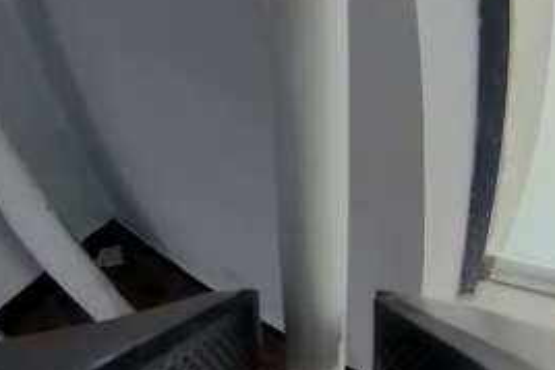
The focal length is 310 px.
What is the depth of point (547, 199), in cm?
48.4
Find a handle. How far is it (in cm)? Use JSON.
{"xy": [315, 139], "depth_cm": 7.3}
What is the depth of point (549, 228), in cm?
50.5
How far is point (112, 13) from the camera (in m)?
0.308
